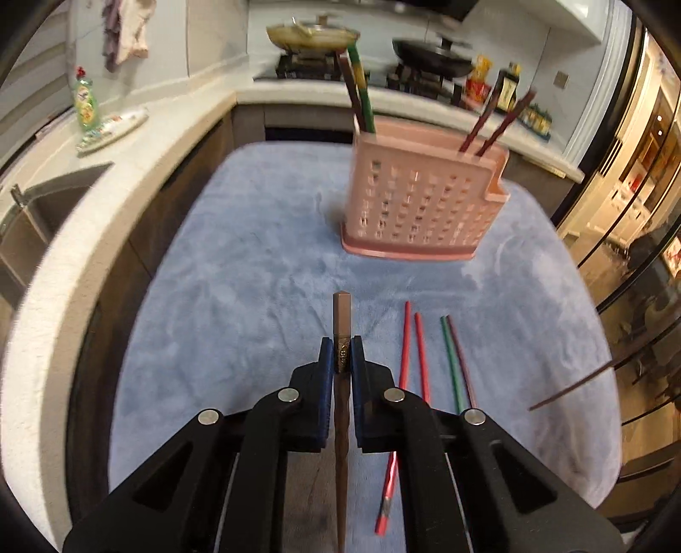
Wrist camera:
From this vantage point, how far off is the pink holder at (422, 204)? In mm, please. Reply in plain English. Answer: It's 248 millimetres away.
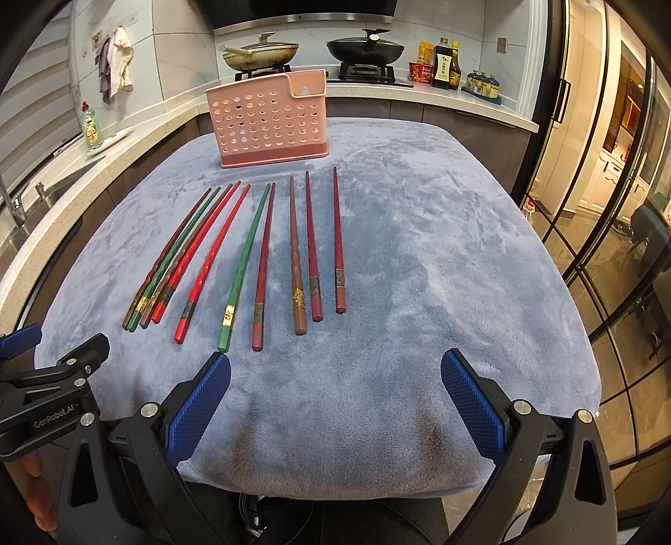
From this vantage point, how far off is the pink perforated utensil holder at (269, 122)? In mm, please. Reply in plain English. Answer: It's 327 millimetres away.
